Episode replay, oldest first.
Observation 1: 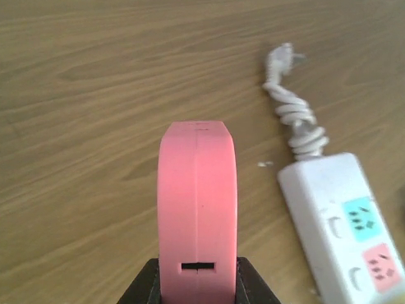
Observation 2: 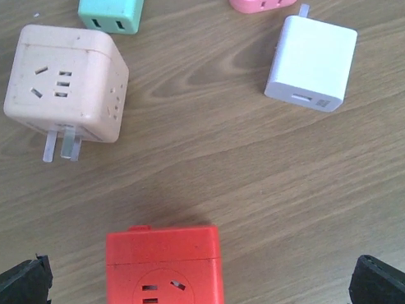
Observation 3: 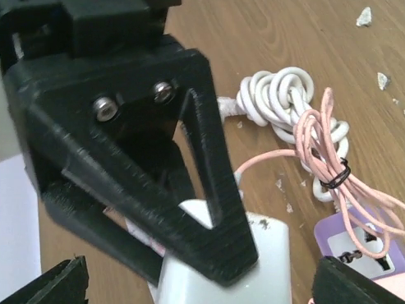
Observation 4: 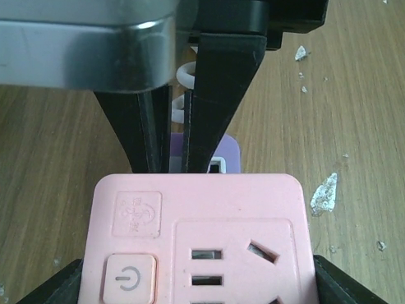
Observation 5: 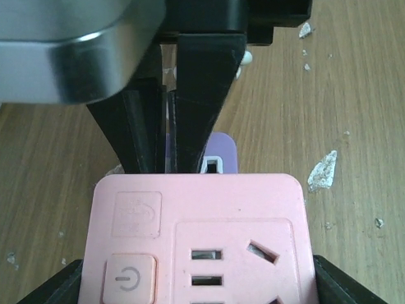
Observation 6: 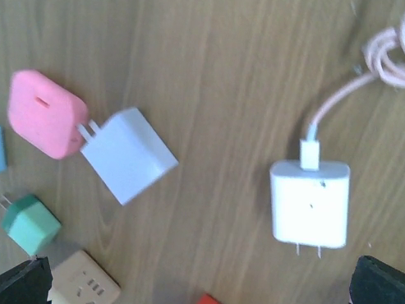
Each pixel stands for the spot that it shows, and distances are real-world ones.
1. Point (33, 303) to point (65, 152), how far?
Roughly 0.186 m
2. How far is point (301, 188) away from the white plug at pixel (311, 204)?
Roughly 0.010 m
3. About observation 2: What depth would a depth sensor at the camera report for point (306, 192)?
Roughly 0.224 m
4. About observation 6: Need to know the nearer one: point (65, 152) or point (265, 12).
Point (265, 12)
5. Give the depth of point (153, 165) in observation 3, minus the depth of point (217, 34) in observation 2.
-0.099 m
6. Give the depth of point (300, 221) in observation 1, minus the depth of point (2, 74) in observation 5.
0.230 m
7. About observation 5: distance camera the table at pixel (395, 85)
Roughly 0.216 m
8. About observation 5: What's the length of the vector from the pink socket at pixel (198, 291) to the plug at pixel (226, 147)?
Roughly 0.096 m
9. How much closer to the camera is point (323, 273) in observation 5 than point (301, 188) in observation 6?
0.095 m
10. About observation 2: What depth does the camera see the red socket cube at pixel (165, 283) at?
Roughly 0.157 m
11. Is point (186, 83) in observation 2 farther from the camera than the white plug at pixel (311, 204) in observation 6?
Yep
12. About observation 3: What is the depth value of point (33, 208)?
Roughly 0.610 m
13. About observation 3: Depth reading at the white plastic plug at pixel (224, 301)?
Roughly 0.090 m
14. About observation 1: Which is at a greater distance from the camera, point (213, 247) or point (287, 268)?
Point (287, 268)
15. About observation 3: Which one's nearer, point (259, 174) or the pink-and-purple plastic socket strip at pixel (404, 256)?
The pink-and-purple plastic socket strip at pixel (404, 256)
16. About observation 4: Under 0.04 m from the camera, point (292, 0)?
Nope
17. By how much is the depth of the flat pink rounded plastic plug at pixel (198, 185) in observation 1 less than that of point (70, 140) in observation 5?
0.138 m
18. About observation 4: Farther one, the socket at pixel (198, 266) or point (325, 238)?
Point (325, 238)
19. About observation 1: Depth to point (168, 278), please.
Roughly 0.066 m
